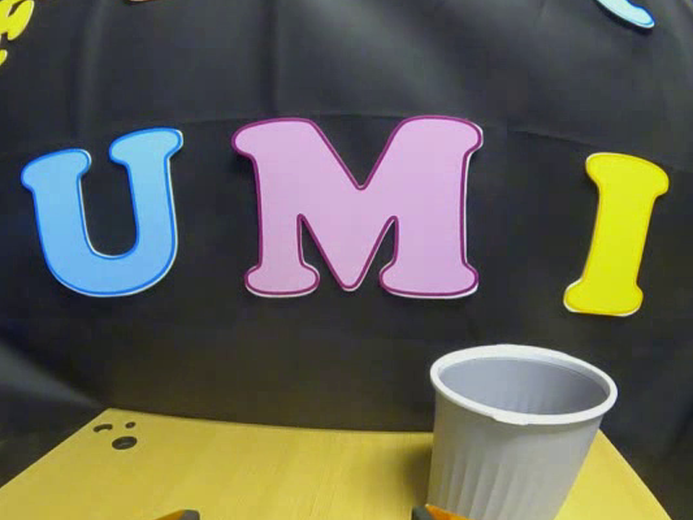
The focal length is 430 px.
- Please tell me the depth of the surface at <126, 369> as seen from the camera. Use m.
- ~0.67 metres
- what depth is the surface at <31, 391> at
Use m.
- ~0.67 metres
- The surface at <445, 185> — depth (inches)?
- ~22 inches
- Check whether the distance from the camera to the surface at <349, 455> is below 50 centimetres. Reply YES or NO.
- NO
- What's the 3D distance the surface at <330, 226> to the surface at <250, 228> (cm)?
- ~12 centimetres
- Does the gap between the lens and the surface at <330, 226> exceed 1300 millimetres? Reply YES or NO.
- NO
